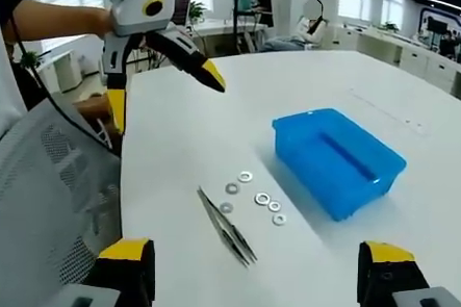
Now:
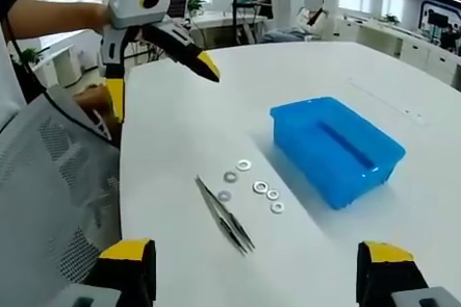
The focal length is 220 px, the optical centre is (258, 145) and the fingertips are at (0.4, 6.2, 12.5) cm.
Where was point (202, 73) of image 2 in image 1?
[207, 82]
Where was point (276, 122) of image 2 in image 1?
[278, 134]
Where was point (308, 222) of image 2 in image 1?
[309, 233]
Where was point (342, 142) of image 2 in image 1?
[344, 153]
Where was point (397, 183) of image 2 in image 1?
[397, 194]
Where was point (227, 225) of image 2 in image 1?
[229, 237]
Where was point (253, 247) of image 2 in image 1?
[255, 259]
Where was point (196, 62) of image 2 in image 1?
[200, 72]
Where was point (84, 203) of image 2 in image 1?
[83, 209]
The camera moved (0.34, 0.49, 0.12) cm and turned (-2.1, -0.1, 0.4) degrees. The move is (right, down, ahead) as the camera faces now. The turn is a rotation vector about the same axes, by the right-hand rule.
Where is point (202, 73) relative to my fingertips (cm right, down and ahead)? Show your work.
In image 1: (207, 82)
Lens distortion: small
With the camera's turn undone = (207, 82) rotated by (2.1, 0.1, -0.4) degrees = (206, 74)
Shift in x = 206 - 202 = 4 px, too small to triangulate
Depth ≈ 29.2 cm
Right of the camera ≈ -7.9 cm
Down from the camera ≈ -10.2 cm
Offset = (right, down, depth) - fingertips = (-7.9, -10.2, 29.2) - (0.4, 6.2, 12.5) = (-8.3, -16.4, 16.7) cm
Would closing now pinch that exact spot? no
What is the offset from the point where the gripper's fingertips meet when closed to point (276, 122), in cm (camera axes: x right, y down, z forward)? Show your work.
In image 1: (278, 134)
Lens distortion: small
With the camera's turn undone = (278, 134) rotated by (2.1, 0.1, -0.4) degrees = (278, 126)
Shift in y = 126 - 122 = 4 px, too small to triangulate
Depth ≈ 31.5 cm
Right of the camera = (x - centre x) * depth / focal length = (276 - 258) * 31.5 / 220 = 2.6 cm
Down from the camera = (y - centre y) * depth / focal length = (122 - 145) * 31.5 / 220 = -3.3 cm
Offset = (right, down, depth) - fingertips = (2.6, -3.3, 31.5) - (0.4, 6.2, 12.5) = (2.2, -9.5, 19.0) cm
Would closing now pinch that exact spot? no
